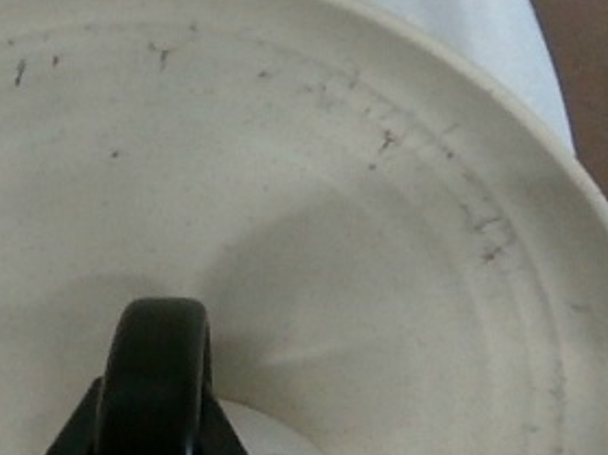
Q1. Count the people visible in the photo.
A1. None are visible

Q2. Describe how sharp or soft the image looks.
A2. The image is somewhat soft and grainy, with blurred fine detail.

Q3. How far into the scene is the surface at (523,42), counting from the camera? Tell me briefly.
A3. The camera is separated from the surface at (523,42) by 0.188 metres.

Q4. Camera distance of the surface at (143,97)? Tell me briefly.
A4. Relative to the camera, the surface at (143,97) sits at a depth of 0.183 metres.

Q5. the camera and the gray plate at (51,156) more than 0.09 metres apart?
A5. yes

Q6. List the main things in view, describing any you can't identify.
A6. Scuffed off-white round dish, dark upright piece, pale blue-white material, brown surface

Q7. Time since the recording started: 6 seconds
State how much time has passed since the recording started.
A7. 6 seconds have passed since the recording started.

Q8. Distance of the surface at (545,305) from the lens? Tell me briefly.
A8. The range from the camera to the surface at (545,305) is 0.201 metres.

